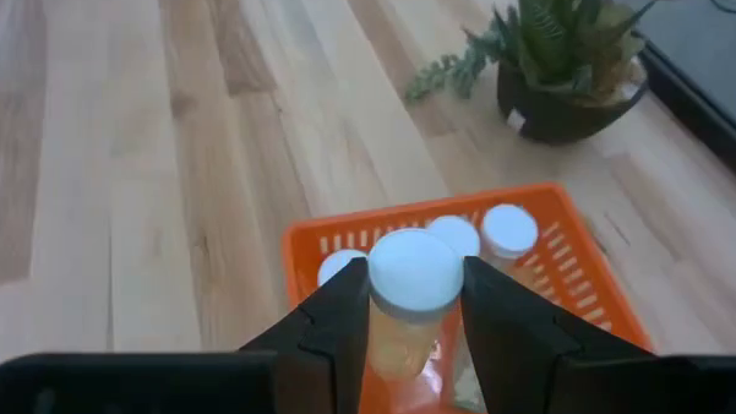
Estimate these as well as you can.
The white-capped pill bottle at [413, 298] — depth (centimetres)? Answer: 10.2 cm
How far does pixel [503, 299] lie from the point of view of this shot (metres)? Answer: 0.077 m
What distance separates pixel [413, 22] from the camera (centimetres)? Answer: 38.1 cm
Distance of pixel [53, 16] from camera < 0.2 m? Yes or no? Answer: No
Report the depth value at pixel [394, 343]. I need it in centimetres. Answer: 12.5 cm
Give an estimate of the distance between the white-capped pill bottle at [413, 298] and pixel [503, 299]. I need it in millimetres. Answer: 29 mm
